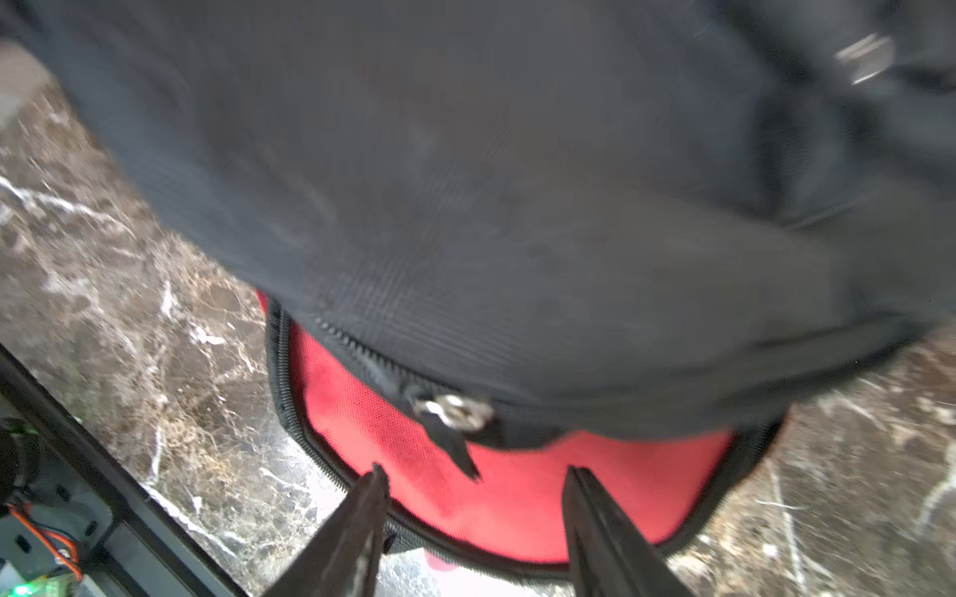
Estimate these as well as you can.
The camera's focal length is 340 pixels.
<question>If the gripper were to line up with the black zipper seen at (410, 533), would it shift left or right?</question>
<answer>left</answer>
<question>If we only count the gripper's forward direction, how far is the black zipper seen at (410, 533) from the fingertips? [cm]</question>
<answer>around 3.3 centimetres</answer>
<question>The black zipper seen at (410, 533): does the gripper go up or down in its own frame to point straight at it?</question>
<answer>down</answer>
